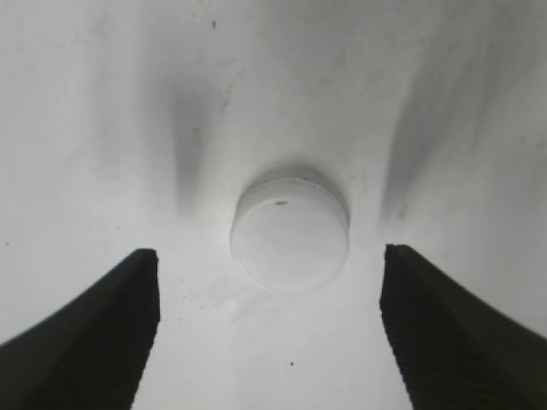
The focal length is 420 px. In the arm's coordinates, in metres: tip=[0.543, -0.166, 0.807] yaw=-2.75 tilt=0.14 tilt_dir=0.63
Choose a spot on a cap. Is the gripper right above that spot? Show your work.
Cap: pixel (290, 231)
Where the gripper would land: (278, 242)
Offset right in the image ≈ 0.003 m
Offset up in the image ≈ 0.003 m
Image right, in the arm's axes = (cos(yaw), sin(yaw)) = (cos(-2.75), sin(-2.75)) = (-0.924, -0.382)
Image up, in the arm's axes = (-sin(yaw), cos(yaw)) = (0.382, -0.924)
Move = offset right · image right + offset up · image up = 0.003 · (-0.924, -0.382) + 0.003 · (0.382, -0.924) = (-0.002, -0.004) m
New position = tip + move = (0.543, -0.166) + (-0.002, -0.004) = (0.541, -0.170) m
Distance to move = √((-0.002)² + (-0.004)²) = 0.004 m
Lined up (within 0.02 m)? 0.004 < 0.02, so yes
